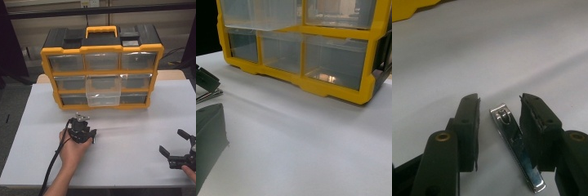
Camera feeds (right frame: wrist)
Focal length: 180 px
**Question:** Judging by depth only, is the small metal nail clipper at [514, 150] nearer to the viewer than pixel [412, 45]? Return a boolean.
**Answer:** True

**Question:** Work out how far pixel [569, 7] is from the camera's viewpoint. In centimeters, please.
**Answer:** 19.2 centimeters

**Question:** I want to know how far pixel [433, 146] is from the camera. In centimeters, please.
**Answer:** 6.4 centimeters

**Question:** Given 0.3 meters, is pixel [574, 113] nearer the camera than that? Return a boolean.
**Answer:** True

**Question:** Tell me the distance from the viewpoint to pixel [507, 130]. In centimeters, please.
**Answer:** 11.7 centimeters

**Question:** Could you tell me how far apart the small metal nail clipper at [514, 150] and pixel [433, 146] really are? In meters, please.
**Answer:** 0.063 meters

